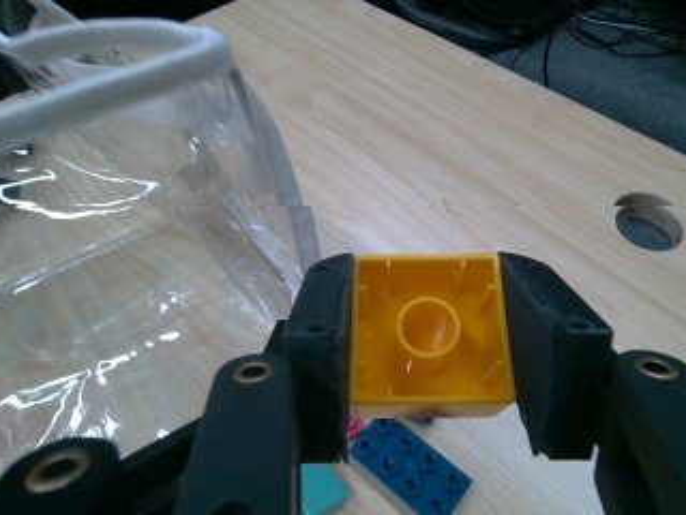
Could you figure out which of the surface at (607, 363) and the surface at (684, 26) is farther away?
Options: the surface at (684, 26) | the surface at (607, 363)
the surface at (684, 26)
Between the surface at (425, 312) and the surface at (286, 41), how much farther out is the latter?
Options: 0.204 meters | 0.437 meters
0.437 meters
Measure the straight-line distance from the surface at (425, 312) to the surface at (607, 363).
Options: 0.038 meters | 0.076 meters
0.038 meters
